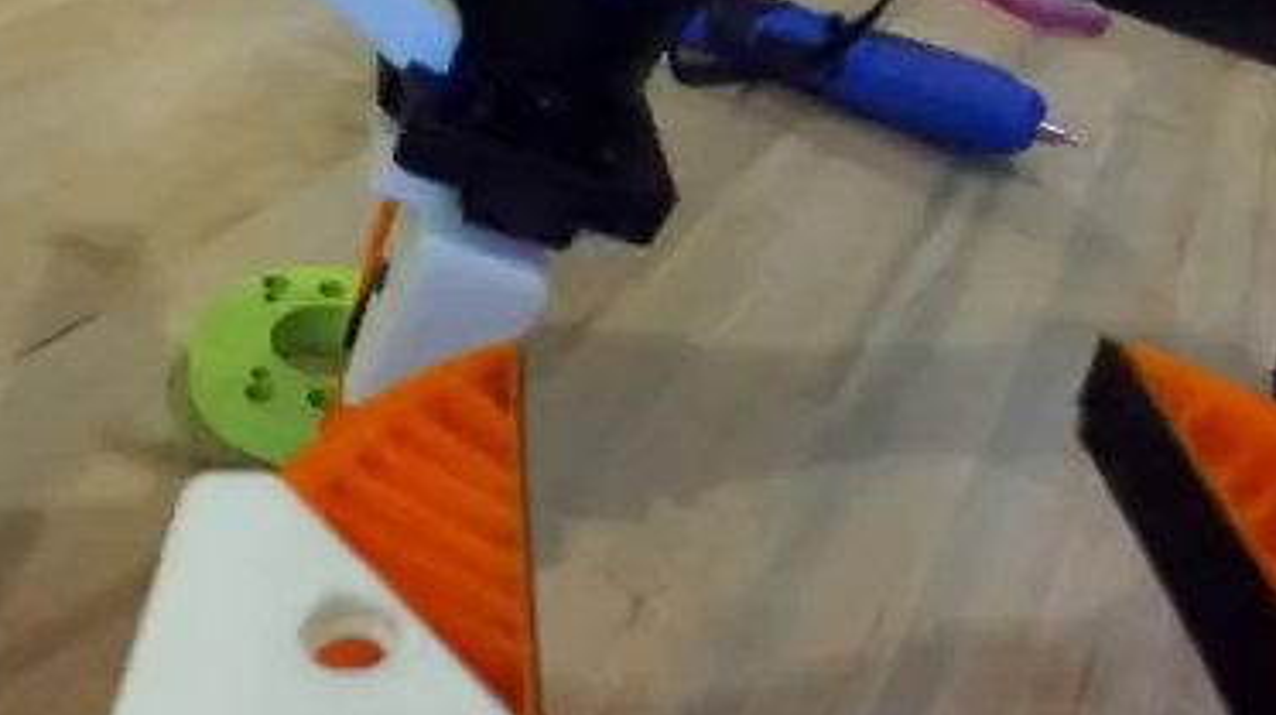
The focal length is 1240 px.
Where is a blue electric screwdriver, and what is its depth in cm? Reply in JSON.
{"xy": [915, 87], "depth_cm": 63.2}
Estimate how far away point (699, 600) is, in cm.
37.7
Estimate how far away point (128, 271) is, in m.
0.452
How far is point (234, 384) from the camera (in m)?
0.386
